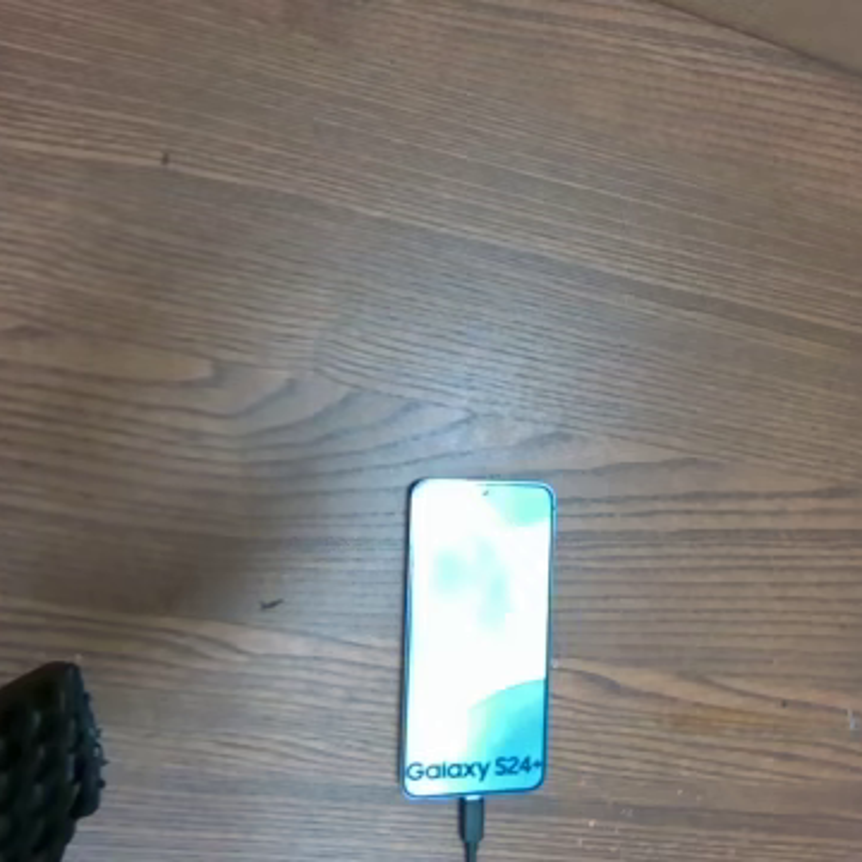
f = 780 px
the phone, width
Use cm.
Answer: 7.4
how long the phone in real life
Use cm.
Answer: 15.5
